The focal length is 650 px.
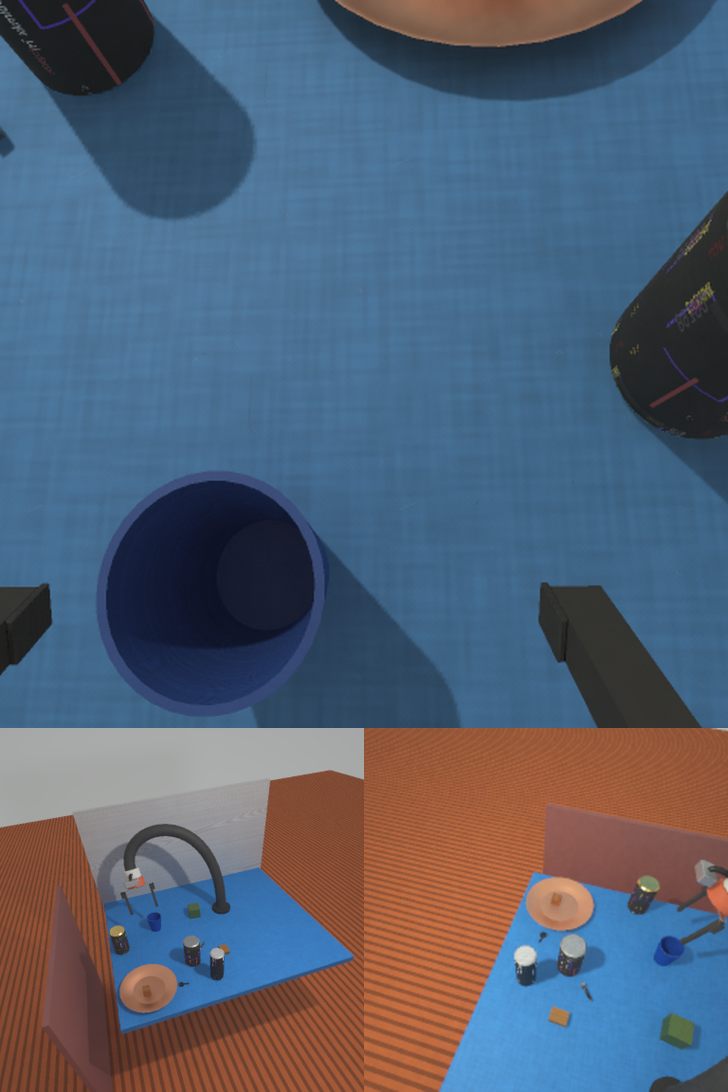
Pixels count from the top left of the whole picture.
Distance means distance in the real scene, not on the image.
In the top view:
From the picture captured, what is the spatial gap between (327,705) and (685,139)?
28.7cm

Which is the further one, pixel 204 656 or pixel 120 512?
pixel 120 512

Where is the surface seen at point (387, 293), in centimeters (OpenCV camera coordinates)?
(1.1, -3.1, 29.0)

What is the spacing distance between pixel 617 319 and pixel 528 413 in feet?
0.19

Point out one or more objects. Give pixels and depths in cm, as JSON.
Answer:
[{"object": "cup", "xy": [211, 594], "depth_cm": 25.6}]

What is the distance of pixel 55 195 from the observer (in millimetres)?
320

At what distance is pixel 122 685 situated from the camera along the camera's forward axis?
0.26 m

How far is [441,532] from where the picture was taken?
10.33 inches

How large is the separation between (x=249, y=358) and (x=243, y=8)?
0.19 m

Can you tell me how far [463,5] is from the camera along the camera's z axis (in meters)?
0.32

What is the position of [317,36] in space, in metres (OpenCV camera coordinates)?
(-0.023, -0.163, 0.328)

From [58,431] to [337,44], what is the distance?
0.23m

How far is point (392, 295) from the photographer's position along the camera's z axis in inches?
11.41

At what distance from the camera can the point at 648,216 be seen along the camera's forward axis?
28.7 cm

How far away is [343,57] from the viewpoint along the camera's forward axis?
1.062ft

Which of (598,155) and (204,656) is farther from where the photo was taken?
(598,155)

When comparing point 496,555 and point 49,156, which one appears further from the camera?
point 49,156

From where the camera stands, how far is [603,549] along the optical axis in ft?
0.83
